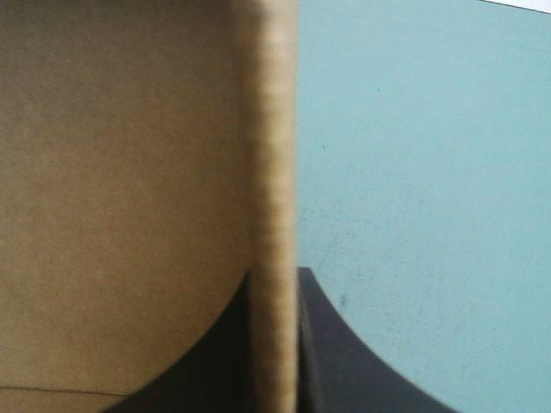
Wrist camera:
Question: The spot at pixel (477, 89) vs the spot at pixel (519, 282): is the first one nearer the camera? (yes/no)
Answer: no

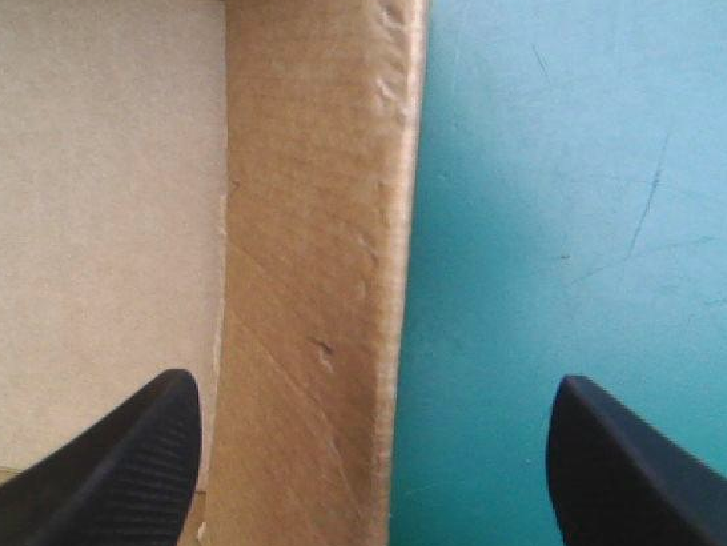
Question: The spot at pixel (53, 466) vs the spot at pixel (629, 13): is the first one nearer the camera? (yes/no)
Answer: yes

